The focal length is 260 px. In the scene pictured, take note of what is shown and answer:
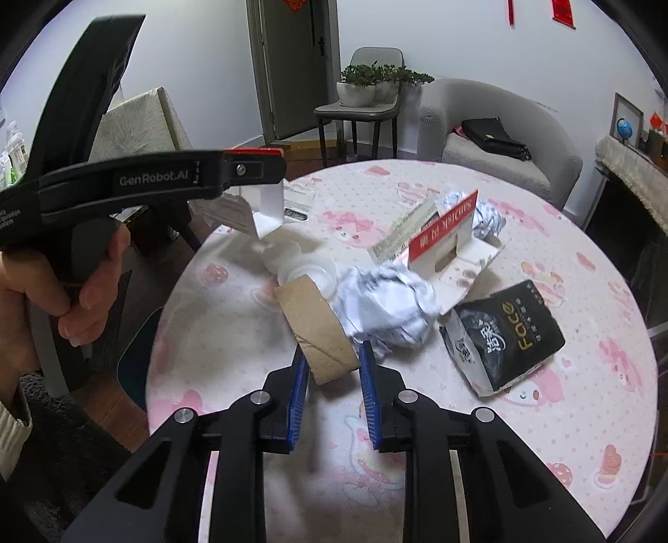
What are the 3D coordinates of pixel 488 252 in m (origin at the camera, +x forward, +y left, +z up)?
(0.164, -0.115, 0.022)

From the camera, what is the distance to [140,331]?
0.441 metres

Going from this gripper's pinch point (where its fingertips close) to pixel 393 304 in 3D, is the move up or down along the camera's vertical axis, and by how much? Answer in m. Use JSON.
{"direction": "up", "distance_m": 0.026}

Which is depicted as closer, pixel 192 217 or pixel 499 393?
pixel 499 393

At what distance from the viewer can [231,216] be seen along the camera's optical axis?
158 millimetres

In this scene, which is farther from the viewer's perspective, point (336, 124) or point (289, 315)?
point (336, 124)

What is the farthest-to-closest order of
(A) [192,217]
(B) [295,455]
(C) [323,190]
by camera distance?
(A) [192,217] > (C) [323,190] > (B) [295,455]

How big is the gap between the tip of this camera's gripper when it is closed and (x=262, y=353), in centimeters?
4.7

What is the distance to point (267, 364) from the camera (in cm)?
14.1

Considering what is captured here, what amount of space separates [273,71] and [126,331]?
2.324 metres

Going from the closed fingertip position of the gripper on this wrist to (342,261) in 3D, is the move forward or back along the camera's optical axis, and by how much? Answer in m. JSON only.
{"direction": "forward", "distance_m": 0.067}

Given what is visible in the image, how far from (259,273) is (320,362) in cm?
10.9

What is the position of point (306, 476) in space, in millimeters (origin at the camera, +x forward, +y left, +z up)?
(97, 13, -93)

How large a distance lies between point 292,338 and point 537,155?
128.3cm

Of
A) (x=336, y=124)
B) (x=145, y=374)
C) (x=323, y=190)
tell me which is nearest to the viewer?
(x=323, y=190)

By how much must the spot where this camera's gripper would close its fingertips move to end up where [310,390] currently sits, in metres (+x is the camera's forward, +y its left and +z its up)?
(0.000, 0.014, -0.022)

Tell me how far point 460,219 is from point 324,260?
0.347ft

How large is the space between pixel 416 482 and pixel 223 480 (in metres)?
0.043

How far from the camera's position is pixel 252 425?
0.205 feet

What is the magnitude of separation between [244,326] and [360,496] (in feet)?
0.402

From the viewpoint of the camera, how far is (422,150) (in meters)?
0.878

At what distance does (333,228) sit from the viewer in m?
0.225

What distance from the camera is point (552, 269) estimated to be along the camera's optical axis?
177mm

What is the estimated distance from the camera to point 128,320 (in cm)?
81.4

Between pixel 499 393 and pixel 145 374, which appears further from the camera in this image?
pixel 145 374

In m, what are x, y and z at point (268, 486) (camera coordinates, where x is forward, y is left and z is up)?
(0.093, 0.032, -0.099)

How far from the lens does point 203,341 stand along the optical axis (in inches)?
5.98
